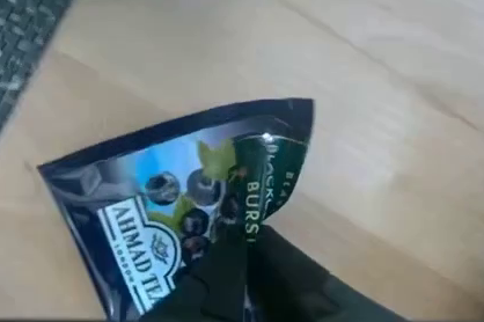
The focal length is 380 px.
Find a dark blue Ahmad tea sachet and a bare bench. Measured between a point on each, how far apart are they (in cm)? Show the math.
Dark blue Ahmad tea sachet: pixel (167, 202), depth ~ 10.4 cm
Bare bench: pixel (404, 144), depth ~ 11.2 cm
Gap across the image ~ 7.2 cm
Depth gap = 11.2 - 10.4 = 0.8 cm
Total distance = sqrt(gap across the image**2 + depth gap**2) = sqrt(7.2**2 + 0.8**2) = 7.2 cm
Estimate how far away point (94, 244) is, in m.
0.10
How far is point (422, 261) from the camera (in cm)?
11.5
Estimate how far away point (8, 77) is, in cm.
9.9
